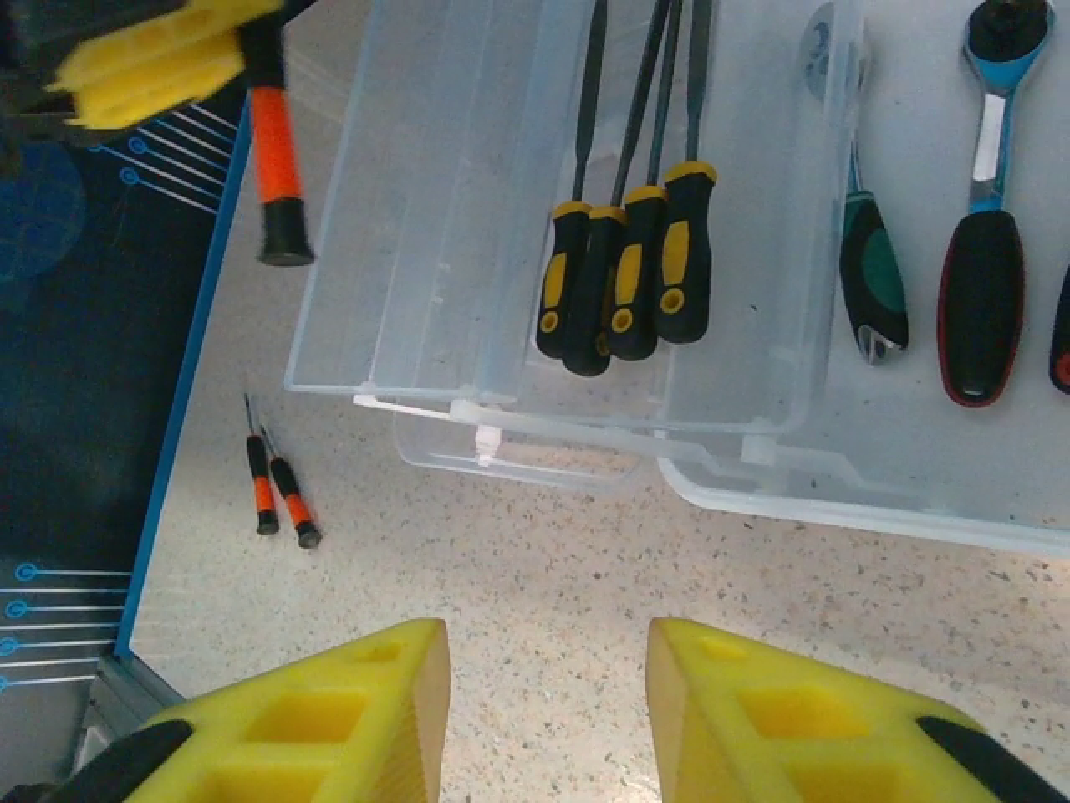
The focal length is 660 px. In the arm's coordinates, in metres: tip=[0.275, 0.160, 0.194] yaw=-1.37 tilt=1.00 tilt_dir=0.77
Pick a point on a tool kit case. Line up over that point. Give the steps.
Tool kit case: at (766, 419)
Spot straight below the gripper: (889, 637)
Error right in the image ≈ 0.002 m
Error up in the image ≈ 0.056 m
Image right, in the arm's axes = (cos(yaw), sin(yaw)) = (cos(-1.37), sin(-1.37)) = (0.199, -0.980)
Image up, in the arm's axes = (-sin(yaw), cos(yaw)) = (0.980, 0.199)
Move = error right × image right + error up × image up = 0.002 × (0.199, -0.980) + 0.056 × (0.980, 0.199) = (0.055, 0.009) m
New position = tip + move = (0.275, 0.160) + (0.055, 0.009) = (0.330, 0.169) m
Length of the move = √(0.055² + 0.009²) = 0.056 m
Lined up already (within 0.02 m)? 0.056 ≥ 0.02, so no
